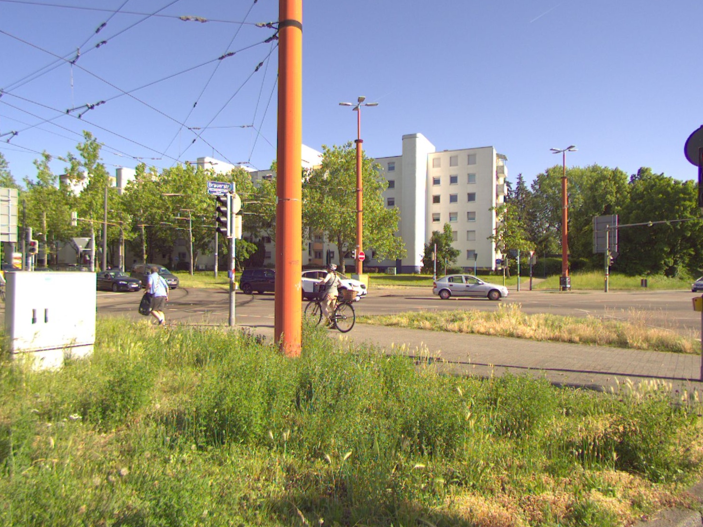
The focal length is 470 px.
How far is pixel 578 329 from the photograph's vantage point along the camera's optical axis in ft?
36.0

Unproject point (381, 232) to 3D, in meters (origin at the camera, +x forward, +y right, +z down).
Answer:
(53.97, 3.30, -3.40)

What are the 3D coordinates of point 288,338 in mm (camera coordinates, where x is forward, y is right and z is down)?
(7520, -1018, 1167)

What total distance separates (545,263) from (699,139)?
209ft

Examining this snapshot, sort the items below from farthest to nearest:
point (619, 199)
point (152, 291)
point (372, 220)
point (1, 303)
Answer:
1. point (619, 199)
2. point (372, 220)
3. point (152, 291)
4. point (1, 303)

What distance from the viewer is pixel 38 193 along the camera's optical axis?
1895 inches

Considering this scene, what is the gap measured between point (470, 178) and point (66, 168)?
54094mm

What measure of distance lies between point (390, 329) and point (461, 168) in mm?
65011

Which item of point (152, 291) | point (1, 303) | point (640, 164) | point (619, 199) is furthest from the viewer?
point (640, 164)

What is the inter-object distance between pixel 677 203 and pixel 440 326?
5763 cm

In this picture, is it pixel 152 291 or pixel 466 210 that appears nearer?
pixel 152 291

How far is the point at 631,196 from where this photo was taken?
66631 millimetres

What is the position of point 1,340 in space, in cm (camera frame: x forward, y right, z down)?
(605, -479, 101)

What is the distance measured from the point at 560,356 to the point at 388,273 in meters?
55.4

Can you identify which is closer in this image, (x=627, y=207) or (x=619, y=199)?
(x=627, y=207)

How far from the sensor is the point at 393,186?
253 feet

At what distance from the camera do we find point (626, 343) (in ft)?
33.1

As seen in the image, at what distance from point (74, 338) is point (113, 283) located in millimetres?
26608

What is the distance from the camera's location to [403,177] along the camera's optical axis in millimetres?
72056

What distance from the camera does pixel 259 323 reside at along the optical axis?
40.5ft

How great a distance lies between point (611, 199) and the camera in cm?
6703

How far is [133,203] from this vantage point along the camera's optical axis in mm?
56776

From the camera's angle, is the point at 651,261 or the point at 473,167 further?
the point at 473,167
